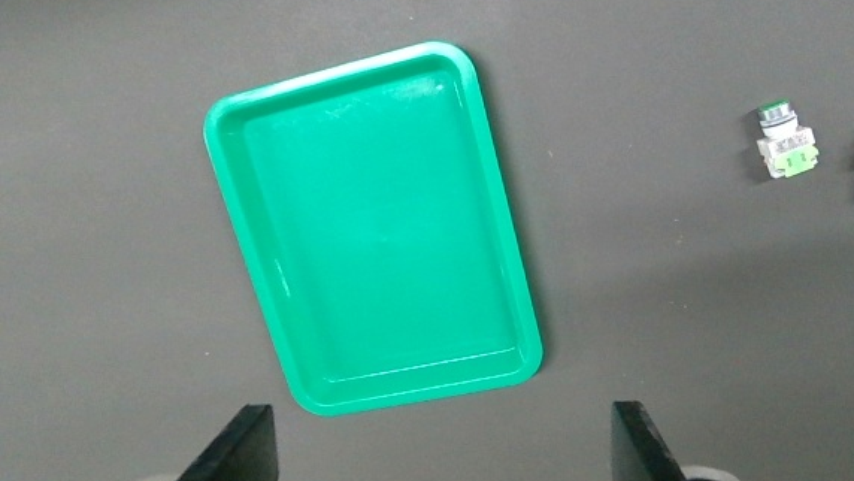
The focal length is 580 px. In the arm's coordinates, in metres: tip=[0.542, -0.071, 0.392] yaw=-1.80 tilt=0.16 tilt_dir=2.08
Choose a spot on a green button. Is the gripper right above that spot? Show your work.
Green button: pixel (789, 142)
Where the gripper would land: (521, 207)
Gap right in the image ≈ 0.226 m
Gap up in the image ≈ 0.061 m
Image right, in the arm's axes = (cos(yaw), sin(yaw)) = (cos(-1.80), sin(-1.80)) = (-0.227, -0.974)
Image up, in the arm's axes = (-sin(yaw), cos(yaw)) = (0.974, -0.227)
Move = gap right * image right + gap up * image up = 0.226 * (-0.227, -0.974) + 0.061 * (0.974, -0.227) = (0.008, -0.234) m
New position = tip + move = (0.542, -0.071) + (0.008, -0.234) = (0.550, -0.305) m
Distance to move = sqrt(0.008^2 + (-0.234)^2) = 0.234 m
Lined up (within 0.02 m)? 0.234 >= 0.02, so no
